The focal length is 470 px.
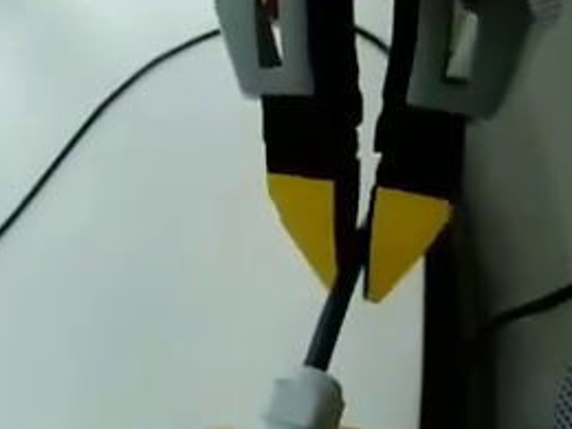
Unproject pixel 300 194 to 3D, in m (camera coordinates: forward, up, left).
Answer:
(0.133, 0.006, -0.004)

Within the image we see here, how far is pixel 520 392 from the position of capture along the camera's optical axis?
17.8cm

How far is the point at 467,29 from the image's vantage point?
96mm

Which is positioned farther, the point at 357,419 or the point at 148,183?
the point at 148,183

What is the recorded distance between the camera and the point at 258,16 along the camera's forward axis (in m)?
0.117

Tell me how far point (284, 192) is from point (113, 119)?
0.993 ft

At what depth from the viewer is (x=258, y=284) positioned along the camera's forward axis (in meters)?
0.249

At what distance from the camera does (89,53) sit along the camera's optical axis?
48.6cm

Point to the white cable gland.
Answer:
[289, 414]

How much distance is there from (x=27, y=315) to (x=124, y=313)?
89 millimetres

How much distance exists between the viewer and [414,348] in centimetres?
20.5

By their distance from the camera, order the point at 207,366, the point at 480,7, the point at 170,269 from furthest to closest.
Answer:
1. the point at 170,269
2. the point at 207,366
3. the point at 480,7

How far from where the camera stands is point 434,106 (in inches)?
4.14

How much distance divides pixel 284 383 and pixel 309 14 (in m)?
0.092

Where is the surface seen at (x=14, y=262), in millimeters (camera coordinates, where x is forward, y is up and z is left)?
(324, -38, 215)

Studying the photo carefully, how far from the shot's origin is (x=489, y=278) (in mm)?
214

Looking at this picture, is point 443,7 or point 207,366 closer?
point 443,7

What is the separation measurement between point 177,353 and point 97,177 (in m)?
0.173
